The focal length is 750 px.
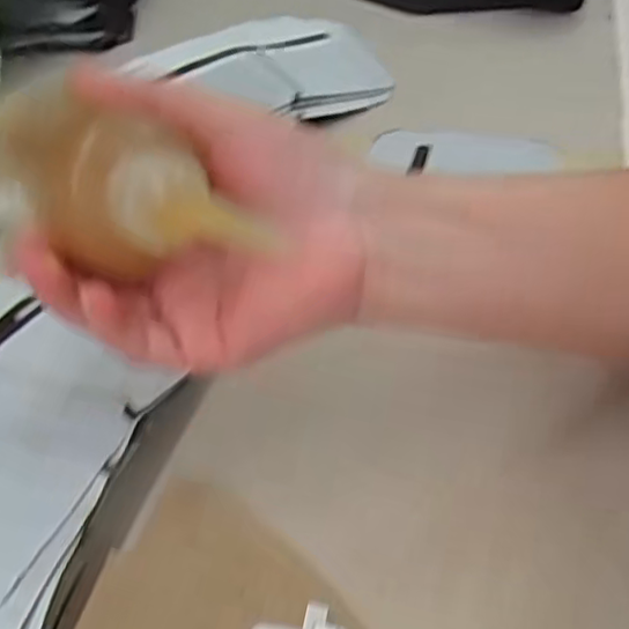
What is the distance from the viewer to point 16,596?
0.904ft

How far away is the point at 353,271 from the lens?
26.5cm

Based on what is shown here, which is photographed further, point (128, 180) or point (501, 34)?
point (501, 34)

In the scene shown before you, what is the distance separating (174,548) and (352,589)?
74 millimetres

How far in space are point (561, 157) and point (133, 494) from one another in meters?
0.376

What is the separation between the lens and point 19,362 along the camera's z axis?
34.8 centimetres

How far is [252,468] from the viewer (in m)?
0.326

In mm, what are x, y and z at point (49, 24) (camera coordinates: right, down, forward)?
(-235, -256, 660)

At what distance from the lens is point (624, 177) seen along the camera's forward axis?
30.5 cm

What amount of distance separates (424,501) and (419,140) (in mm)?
305

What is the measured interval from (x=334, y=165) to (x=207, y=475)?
14.4cm

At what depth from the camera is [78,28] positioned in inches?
26.18

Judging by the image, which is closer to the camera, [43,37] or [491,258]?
[491,258]

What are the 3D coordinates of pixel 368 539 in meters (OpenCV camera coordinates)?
(0.022, 0.091, 0.307)

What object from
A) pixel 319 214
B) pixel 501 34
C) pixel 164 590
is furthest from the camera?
pixel 501 34

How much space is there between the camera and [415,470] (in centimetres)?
32.0

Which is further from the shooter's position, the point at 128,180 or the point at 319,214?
the point at 319,214

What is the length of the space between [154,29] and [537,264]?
635 millimetres

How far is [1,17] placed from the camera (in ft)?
2.131

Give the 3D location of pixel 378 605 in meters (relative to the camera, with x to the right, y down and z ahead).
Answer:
(0.024, 0.111, 0.290)

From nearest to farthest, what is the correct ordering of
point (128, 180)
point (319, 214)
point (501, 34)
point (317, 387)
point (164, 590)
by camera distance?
point (128, 180)
point (319, 214)
point (164, 590)
point (317, 387)
point (501, 34)

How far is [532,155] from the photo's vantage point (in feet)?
1.770

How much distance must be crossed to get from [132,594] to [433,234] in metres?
0.183
